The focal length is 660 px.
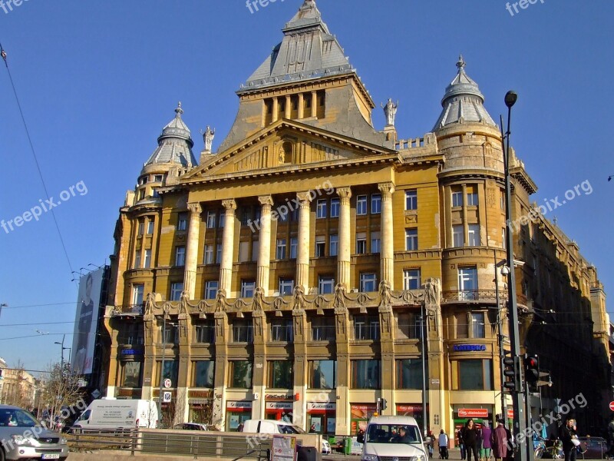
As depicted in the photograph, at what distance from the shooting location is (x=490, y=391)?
4906 centimetres

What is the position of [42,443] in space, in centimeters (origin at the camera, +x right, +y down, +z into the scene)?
(-801, 645, 1995)

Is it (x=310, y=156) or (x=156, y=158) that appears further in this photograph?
(x=156, y=158)

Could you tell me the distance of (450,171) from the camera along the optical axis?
54750 millimetres

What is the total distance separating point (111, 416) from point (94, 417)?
4.41 feet

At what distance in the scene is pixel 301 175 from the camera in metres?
58.2

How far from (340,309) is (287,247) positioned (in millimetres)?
8857

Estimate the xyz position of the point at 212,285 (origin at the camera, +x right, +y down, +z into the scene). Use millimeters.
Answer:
(-8627, 5035, 60469)

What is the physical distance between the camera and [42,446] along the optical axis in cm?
1984

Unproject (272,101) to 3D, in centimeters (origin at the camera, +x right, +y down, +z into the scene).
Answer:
(-330, -1241, 6359)

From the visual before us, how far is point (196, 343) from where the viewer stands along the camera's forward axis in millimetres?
58062

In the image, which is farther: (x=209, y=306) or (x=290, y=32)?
(x=290, y=32)

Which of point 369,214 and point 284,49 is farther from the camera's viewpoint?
point 284,49

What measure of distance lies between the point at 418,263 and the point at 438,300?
4.16 m

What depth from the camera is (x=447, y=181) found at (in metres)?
55.2

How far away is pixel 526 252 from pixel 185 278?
30.7 m

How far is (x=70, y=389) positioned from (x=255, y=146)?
127 ft

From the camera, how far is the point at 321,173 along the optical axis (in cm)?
5747

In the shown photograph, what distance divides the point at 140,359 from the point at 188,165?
66.9 feet

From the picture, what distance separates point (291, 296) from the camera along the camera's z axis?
180 feet

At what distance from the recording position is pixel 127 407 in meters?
44.2
